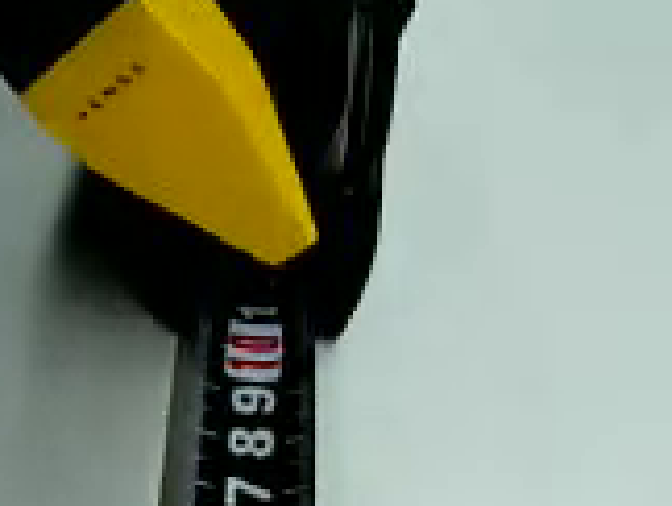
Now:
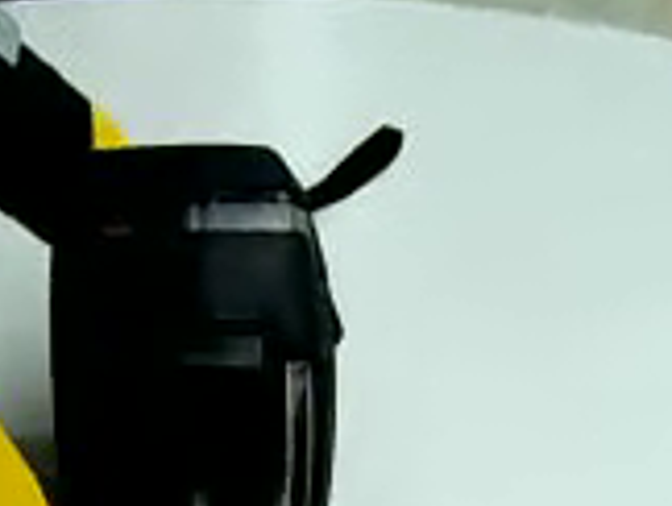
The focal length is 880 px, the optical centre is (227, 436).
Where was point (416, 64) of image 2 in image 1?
out of view
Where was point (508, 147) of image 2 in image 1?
out of view
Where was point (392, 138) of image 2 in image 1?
out of view
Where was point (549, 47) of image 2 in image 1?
out of view
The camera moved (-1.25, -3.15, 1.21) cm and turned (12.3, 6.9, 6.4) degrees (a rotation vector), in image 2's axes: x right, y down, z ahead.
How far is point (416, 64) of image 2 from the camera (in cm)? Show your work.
Match in image 1: out of view, so can't triangulate
Depth by eye: about 40.5 cm
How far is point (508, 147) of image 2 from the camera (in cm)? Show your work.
Match in image 1: out of view, so can't triangulate
Depth by eye: about 34.7 cm
